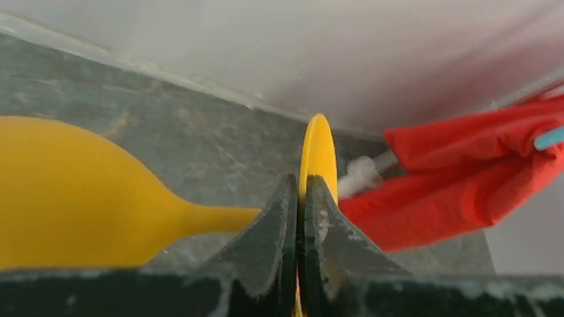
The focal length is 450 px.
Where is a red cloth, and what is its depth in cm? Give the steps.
Position in the image: (475, 165)
Opposite edges: (487, 113), (510, 211)
Apparent size = sqrt((510 - 487)**2 + (211 - 113)**2) = 101 px
Real size ~ 10.8 cm
Distance from the camera = focal length * real size / apparent size = 450 * 10.8 / 101 = 48.1 cm
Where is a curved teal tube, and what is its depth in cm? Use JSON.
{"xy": [558, 136], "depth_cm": 38.7}
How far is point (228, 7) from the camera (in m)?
0.482
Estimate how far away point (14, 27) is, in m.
0.471
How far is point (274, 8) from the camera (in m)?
0.490
